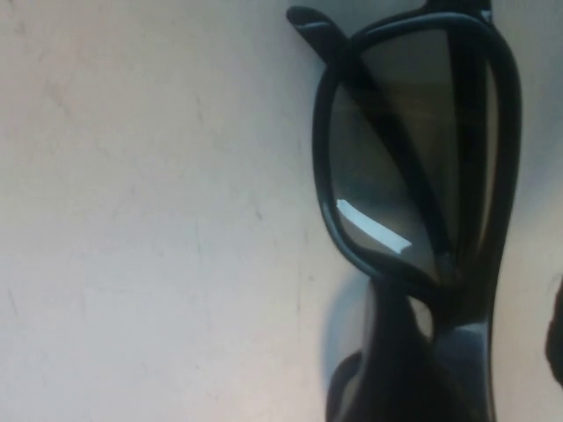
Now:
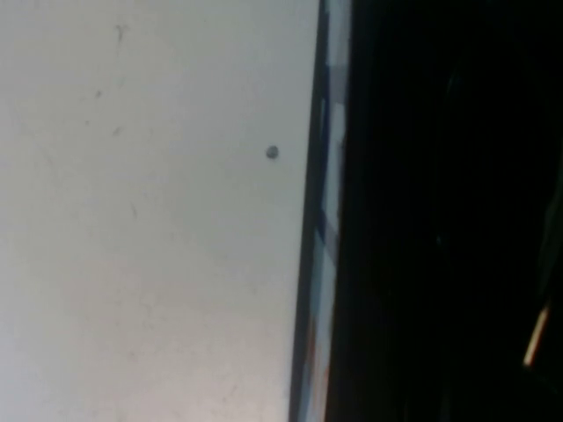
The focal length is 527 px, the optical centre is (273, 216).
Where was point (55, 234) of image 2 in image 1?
out of view
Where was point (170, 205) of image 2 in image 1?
out of view
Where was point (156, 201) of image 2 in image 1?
out of view
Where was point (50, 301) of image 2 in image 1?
out of view
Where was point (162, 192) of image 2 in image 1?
out of view
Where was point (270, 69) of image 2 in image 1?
out of view
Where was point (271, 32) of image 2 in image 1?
out of view
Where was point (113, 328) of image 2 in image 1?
out of view
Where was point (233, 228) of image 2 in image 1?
out of view
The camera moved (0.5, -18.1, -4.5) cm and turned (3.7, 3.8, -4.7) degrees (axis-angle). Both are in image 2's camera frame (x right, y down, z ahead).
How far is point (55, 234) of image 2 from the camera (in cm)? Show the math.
In image 1: out of view, so can't triangulate
Estimated depth ~ 13.9 cm
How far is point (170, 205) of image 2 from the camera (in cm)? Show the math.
In image 1: out of view, so can't triangulate
Estimated depth ~ 13.9 cm
